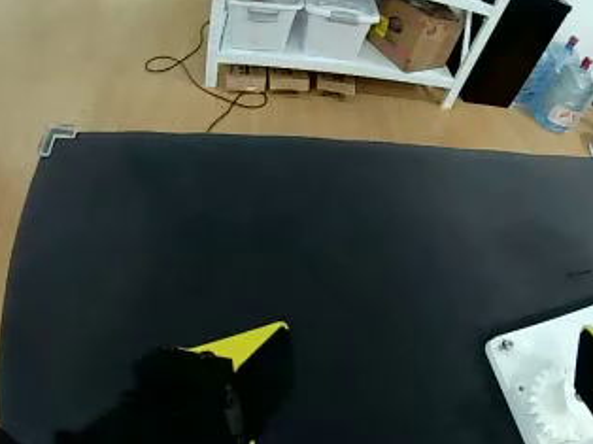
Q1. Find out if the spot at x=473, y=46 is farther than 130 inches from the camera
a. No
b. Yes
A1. a. No

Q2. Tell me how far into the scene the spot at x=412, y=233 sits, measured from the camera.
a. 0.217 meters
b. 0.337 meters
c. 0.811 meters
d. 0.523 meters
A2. b. 0.337 meters

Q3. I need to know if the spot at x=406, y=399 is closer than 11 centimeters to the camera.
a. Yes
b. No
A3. b. No

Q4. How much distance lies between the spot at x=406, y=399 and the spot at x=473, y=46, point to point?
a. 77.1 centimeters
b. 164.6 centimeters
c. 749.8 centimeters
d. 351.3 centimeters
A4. b. 164.6 centimeters

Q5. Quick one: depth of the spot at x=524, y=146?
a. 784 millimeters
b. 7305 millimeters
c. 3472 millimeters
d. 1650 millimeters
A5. d. 1650 millimeters

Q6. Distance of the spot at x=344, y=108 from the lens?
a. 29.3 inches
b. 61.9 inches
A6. b. 61.9 inches

